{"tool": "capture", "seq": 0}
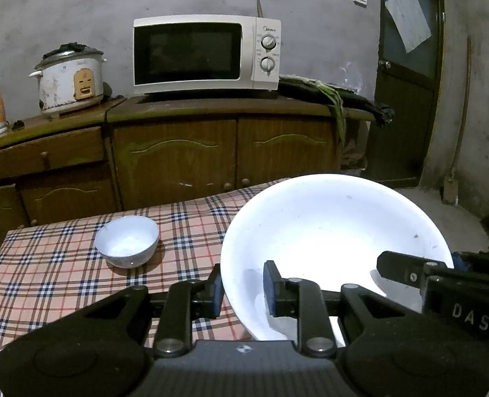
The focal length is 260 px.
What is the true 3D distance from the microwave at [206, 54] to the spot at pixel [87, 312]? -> 79.6 cm
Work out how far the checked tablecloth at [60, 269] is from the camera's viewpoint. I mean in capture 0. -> 43.0 cm
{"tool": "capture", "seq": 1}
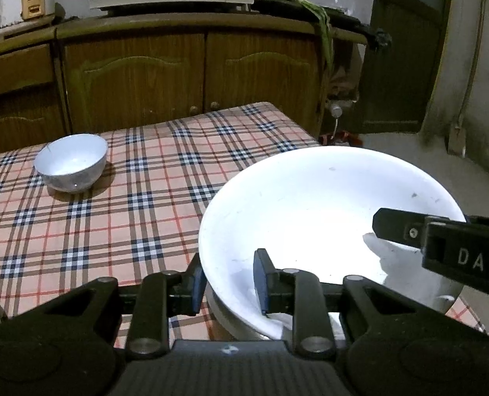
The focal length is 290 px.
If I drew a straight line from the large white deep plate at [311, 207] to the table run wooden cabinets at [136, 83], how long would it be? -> 65.7 cm
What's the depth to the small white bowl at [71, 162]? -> 45.5 cm
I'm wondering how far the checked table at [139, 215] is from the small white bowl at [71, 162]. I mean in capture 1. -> 18.1 cm
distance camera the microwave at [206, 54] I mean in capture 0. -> 69.4 cm
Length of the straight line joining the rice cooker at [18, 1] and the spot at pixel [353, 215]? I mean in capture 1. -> 99.8 cm
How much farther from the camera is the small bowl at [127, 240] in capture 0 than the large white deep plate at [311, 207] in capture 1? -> 28.4 cm
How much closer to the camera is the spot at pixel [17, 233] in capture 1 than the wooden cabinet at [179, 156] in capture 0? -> 40.0 cm
